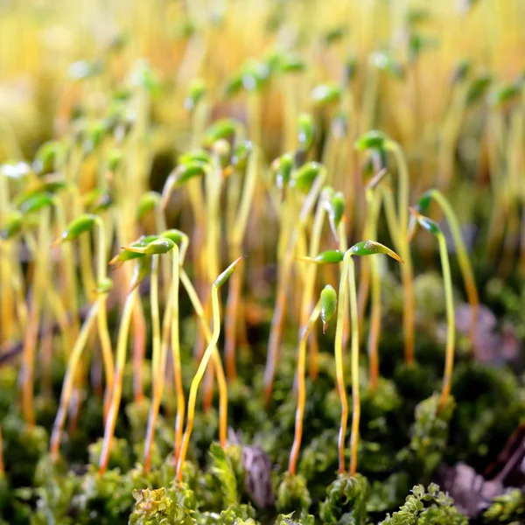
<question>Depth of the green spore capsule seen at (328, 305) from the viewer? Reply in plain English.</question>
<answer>From where the picture was taken, the green spore capsule seen at (328, 305) is about 4.8 cm away.</answer>
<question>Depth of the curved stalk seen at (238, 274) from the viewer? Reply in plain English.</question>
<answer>From where the picture was taken, the curved stalk seen at (238, 274) is about 6.5 cm away.</answer>
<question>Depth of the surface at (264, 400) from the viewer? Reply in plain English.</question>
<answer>From where the picture was taken, the surface at (264, 400) is about 6.2 cm away.</answer>
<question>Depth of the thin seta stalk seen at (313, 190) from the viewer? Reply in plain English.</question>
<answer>From where the picture was taken, the thin seta stalk seen at (313, 190) is about 5.8 cm away.</answer>
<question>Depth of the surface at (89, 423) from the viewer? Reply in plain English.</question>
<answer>From where the picture was taken, the surface at (89, 423) is about 6.2 cm away.</answer>
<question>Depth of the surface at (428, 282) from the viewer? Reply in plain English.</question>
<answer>From where the picture was taken, the surface at (428, 282) is about 7.1 cm away.</answer>
